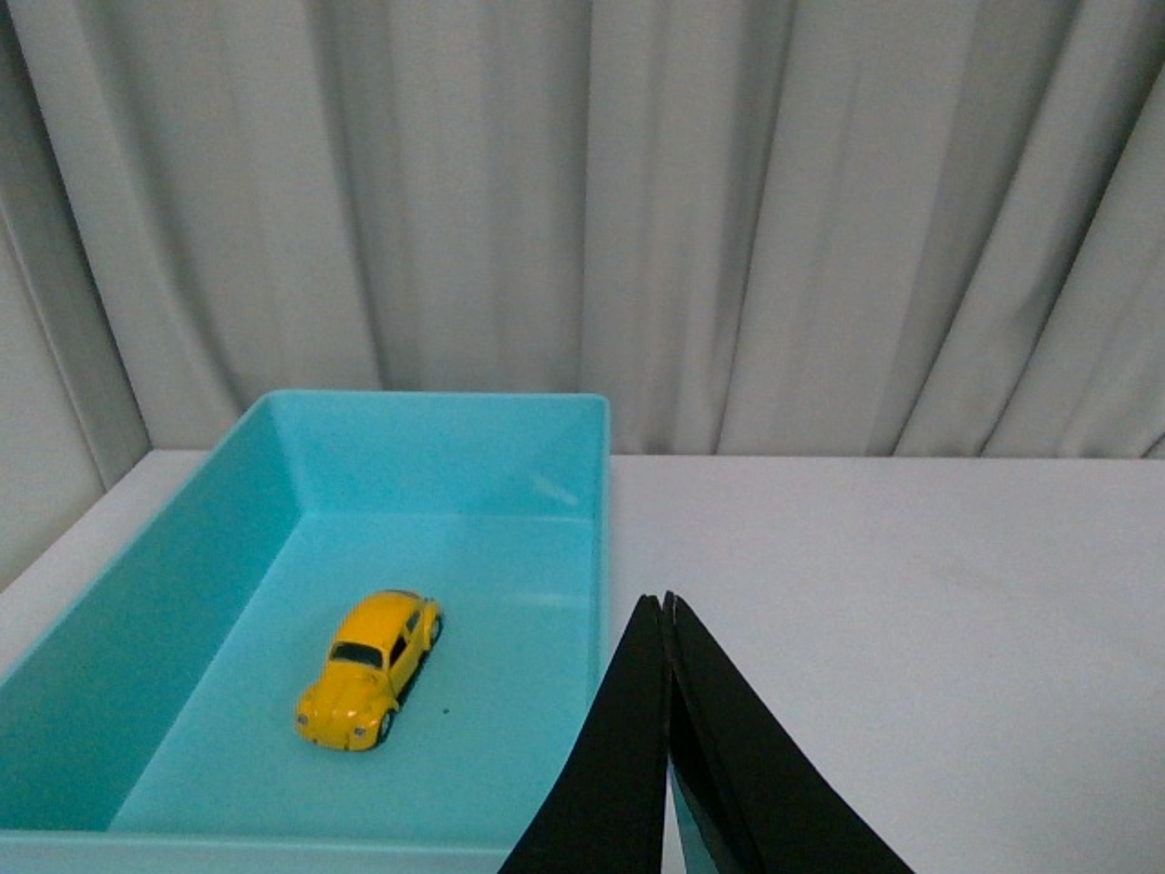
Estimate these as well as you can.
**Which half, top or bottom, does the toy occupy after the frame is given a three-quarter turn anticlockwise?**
top

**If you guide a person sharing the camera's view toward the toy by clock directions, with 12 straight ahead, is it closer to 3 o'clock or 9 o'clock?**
9 o'clock

